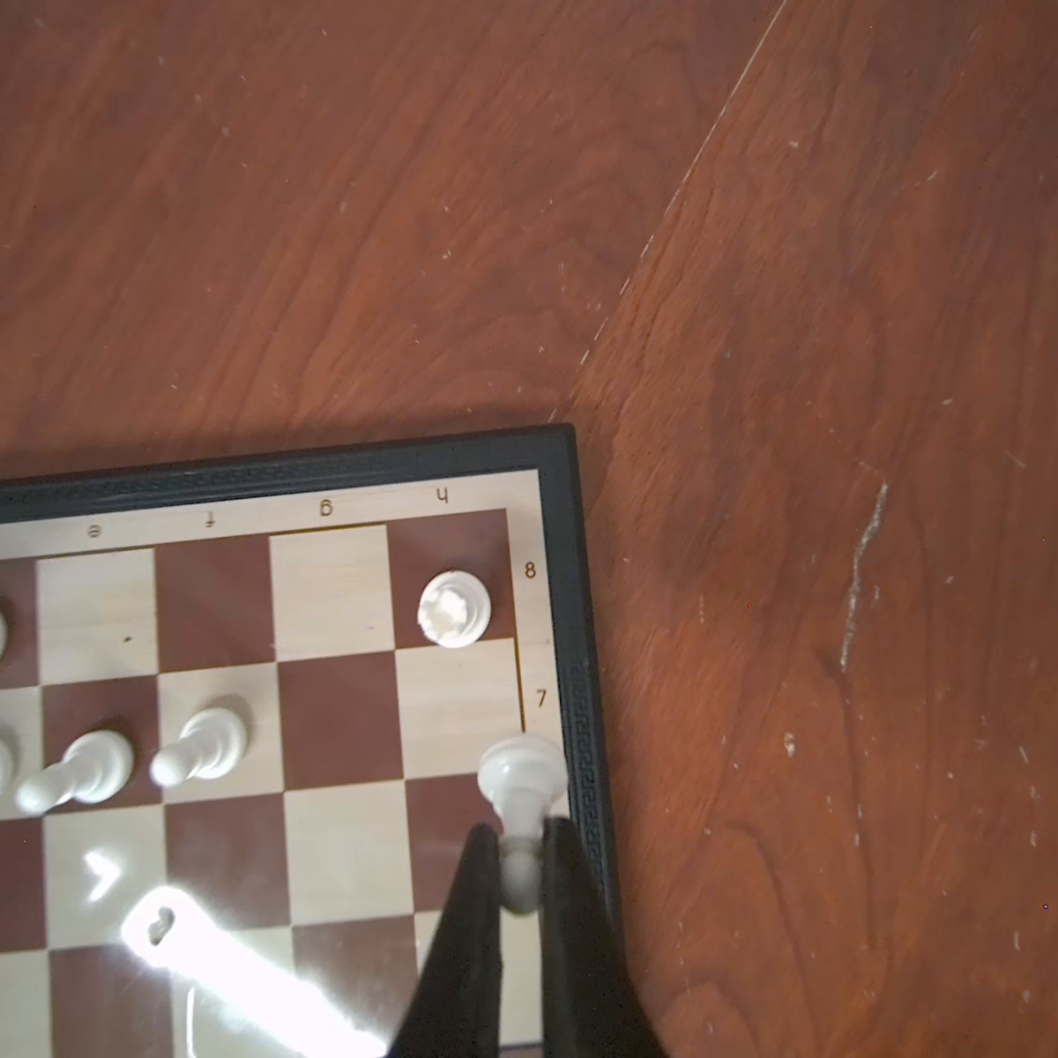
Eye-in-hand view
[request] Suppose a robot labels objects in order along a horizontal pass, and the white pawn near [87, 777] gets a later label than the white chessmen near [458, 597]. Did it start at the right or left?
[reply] right
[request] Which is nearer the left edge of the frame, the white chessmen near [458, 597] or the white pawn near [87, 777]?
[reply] the white pawn
